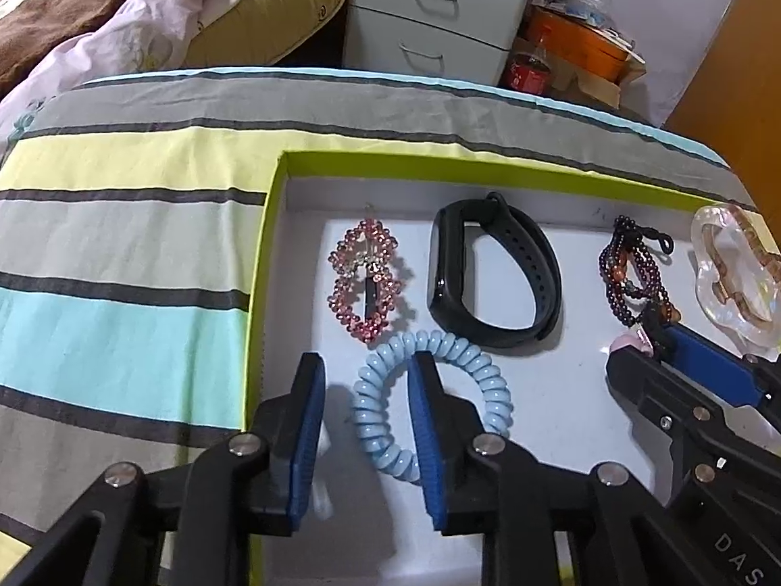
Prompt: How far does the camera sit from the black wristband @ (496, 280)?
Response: 167 mm

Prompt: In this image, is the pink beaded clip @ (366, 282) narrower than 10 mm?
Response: No

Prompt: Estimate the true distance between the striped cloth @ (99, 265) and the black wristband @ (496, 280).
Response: 167 mm

